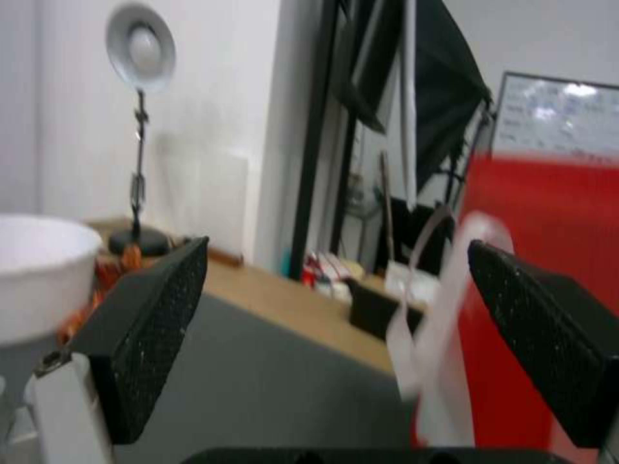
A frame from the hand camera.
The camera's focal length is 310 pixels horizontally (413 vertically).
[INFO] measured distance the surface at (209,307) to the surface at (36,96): 97 cm
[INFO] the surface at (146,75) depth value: 62 cm
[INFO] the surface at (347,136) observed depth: 131 cm
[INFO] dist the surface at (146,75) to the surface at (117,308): 66 cm
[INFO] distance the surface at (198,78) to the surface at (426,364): 88 cm
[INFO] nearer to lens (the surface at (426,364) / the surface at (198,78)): the surface at (426,364)
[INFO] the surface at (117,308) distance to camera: 8 cm
